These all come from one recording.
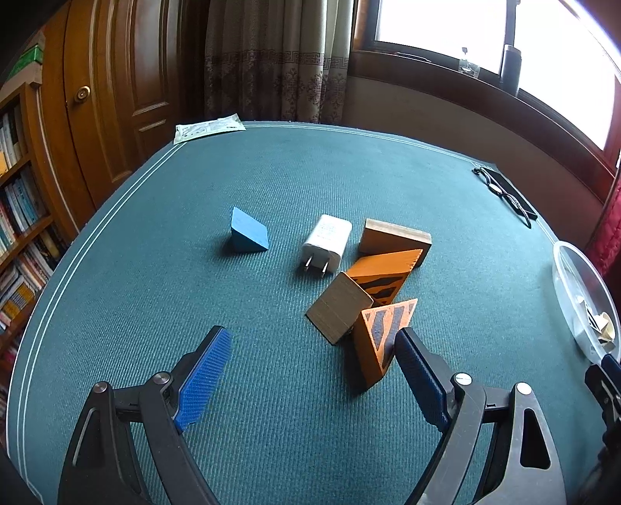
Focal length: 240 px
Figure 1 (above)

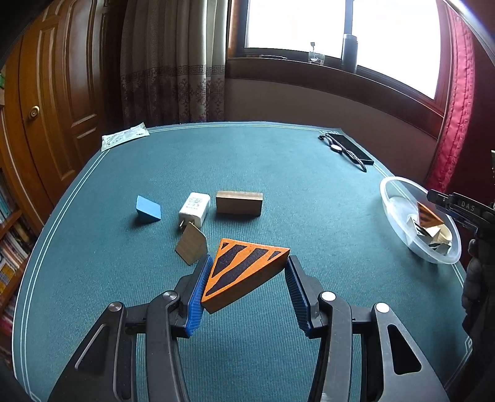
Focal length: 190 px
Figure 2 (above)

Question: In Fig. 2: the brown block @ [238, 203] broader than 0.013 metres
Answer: Yes.

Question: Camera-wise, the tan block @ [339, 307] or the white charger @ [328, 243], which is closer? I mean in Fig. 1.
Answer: the tan block

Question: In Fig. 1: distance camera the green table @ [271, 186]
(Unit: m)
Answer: Estimated at 0.265 metres.

